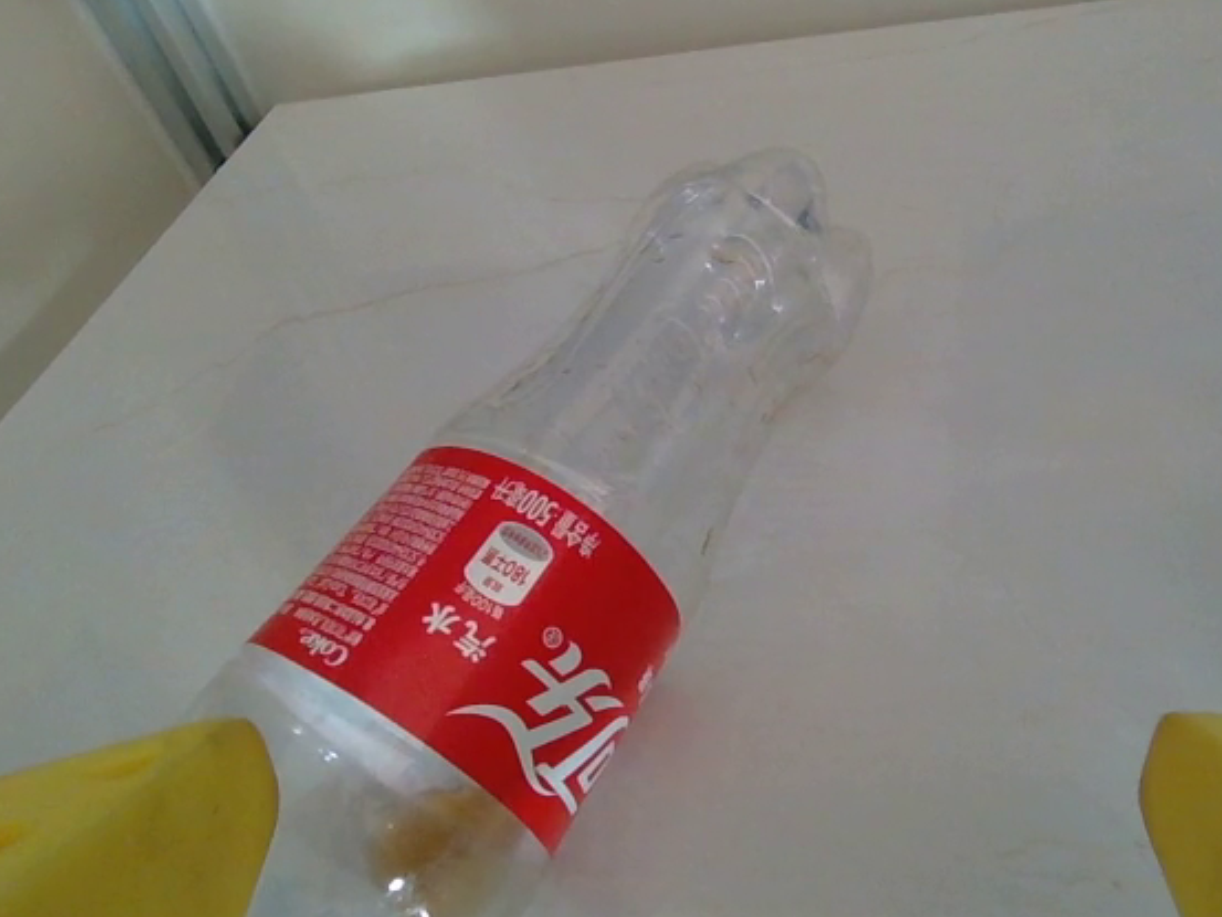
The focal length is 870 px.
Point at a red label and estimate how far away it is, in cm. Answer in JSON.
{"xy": [480, 610], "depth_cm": 13.3}
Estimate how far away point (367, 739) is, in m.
0.124
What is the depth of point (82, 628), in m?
0.220
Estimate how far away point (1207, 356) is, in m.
0.222
